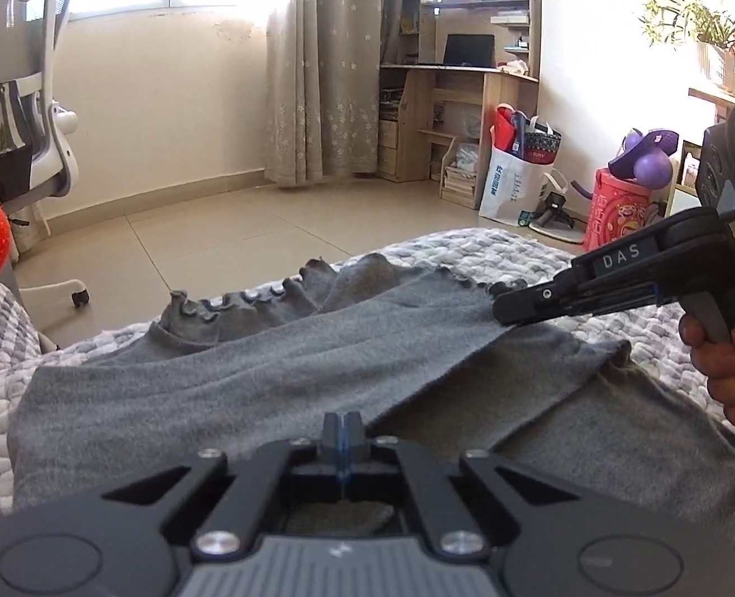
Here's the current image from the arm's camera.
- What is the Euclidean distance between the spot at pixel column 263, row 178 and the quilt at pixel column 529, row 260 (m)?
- approx. 2.05 meters
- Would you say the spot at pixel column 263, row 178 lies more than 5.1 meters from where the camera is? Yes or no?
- no
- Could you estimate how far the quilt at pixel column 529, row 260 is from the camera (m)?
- approx. 0.42 meters
